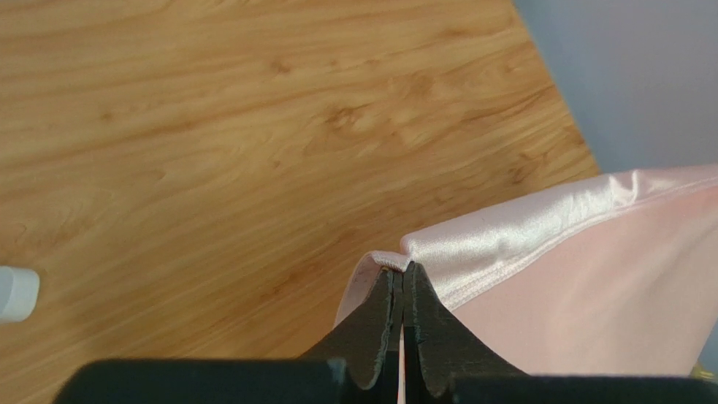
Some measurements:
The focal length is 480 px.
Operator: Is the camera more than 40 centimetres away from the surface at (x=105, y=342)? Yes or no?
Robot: No.
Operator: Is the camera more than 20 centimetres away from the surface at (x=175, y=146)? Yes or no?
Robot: Yes.
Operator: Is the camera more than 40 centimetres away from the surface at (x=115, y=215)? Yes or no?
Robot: No.
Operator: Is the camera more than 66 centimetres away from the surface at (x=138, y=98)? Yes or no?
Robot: No.
